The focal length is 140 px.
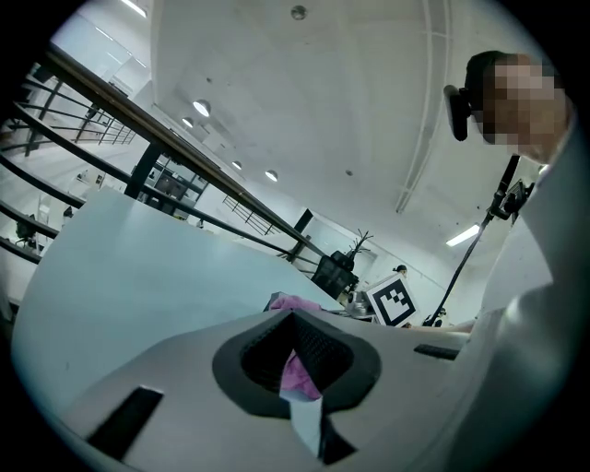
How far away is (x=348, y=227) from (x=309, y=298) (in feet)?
13.07

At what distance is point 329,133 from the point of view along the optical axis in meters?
2.88

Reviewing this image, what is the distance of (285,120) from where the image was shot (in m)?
3.15

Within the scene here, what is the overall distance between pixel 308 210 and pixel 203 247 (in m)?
5.38

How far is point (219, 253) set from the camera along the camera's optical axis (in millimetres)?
480

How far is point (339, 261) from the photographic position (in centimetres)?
192.7

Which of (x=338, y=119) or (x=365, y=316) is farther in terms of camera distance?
(x=338, y=119)

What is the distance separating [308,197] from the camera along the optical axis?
5073 millimetres

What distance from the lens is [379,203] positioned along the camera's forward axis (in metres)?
3.95

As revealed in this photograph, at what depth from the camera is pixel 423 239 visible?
10.574 ft

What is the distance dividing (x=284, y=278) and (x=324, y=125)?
11.654 feet

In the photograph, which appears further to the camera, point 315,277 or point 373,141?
point 373,141

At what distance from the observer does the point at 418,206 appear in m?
2.97

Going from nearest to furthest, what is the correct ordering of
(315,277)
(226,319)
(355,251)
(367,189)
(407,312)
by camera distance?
1. (407,312)
2. (226,319)
3. (315,277)
4. (355,251)
5. (367,189)

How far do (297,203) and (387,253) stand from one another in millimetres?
3660

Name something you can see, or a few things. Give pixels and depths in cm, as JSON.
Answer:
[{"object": "cloth", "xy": [296, 301], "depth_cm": 21.3}]

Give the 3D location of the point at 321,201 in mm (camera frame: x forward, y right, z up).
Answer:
(4827, 913, 1213)

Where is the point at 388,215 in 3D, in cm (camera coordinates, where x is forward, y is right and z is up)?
(378.3, 284.3, 61.9)
